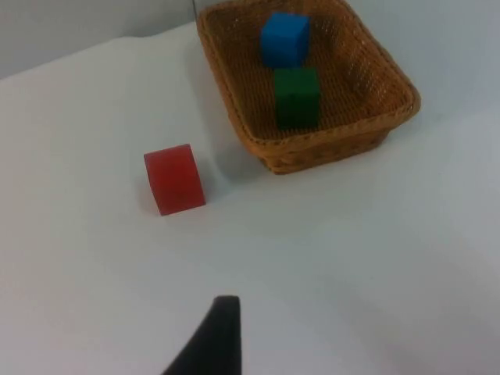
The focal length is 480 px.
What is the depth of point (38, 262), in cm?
48.1
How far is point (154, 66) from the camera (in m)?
0.680
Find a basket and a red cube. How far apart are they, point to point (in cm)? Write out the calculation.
Basket: pixel (328, 144), depth ~ 48.3 cm
Red cube: pixel (173, 178), depth ~ 47.5 cm
Offset in the image plane ~ 15.9 cm
Depth offset = 48.3 - 47.5 = 0.8 cm
Total distance = sqrt(offset in the image plane**2 + depth offset**2) = sqrt(15.9**2 + 0.8**2) = 15.9 cm
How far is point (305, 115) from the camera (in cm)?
54.3
